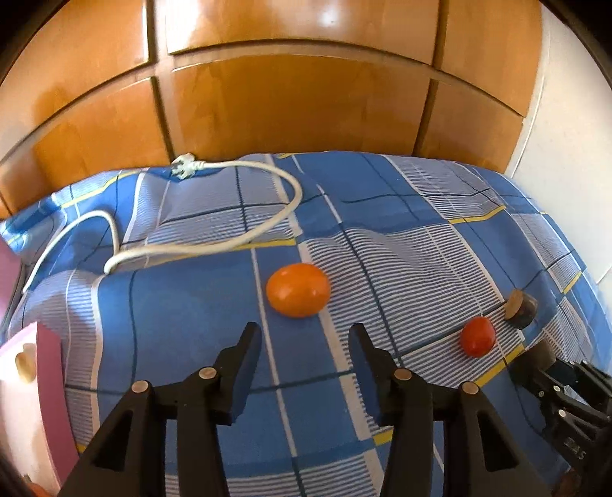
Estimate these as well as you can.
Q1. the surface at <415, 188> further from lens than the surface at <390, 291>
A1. yes

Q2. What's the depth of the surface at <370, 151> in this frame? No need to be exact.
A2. 34 cm

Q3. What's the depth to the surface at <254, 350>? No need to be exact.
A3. 9 cm

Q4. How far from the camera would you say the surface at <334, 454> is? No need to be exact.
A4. 10 cm

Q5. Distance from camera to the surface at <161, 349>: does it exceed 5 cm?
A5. yes

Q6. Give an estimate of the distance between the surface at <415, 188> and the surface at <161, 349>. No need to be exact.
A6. 31 cm

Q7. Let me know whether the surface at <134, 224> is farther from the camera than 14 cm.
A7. yes

